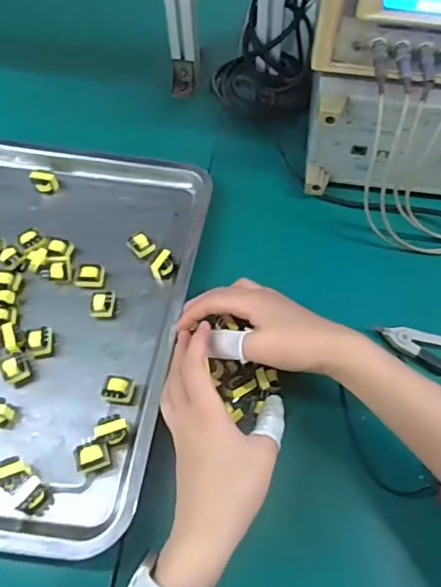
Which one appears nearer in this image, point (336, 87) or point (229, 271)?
point (336, 87)

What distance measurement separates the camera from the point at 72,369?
49.5 centimetres

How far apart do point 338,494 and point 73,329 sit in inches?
11.37

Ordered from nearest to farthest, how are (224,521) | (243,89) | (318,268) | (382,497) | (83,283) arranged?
(224,521), (382,497), (83,283), (318,268), (243,89)

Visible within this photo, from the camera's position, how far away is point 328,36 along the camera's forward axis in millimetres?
441

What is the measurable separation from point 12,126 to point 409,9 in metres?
0.91

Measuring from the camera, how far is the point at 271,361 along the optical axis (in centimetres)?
40.3

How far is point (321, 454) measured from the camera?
455mm

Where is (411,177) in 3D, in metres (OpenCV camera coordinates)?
(0.208, -0.126, 0.521)

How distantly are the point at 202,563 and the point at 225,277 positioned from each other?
31.6cm

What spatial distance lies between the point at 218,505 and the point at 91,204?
0.36 m

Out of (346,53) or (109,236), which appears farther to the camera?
(109,236)

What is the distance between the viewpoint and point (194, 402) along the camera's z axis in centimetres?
39.6

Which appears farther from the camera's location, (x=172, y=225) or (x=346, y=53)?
(x=172, y=225)

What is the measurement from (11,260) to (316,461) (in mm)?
353

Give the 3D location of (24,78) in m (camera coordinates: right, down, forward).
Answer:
(-0.412, -0.463, 1.110)

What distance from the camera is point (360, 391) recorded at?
1.263 ft

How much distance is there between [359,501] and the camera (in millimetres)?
437

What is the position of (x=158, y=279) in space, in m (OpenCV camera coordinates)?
(-0.060, -0.016, 0.525)

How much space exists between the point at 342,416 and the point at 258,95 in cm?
42.4

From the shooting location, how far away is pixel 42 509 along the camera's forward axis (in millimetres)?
441

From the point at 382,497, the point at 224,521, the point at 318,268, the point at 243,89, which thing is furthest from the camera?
the point at 243,89

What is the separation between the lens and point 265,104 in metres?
0.65
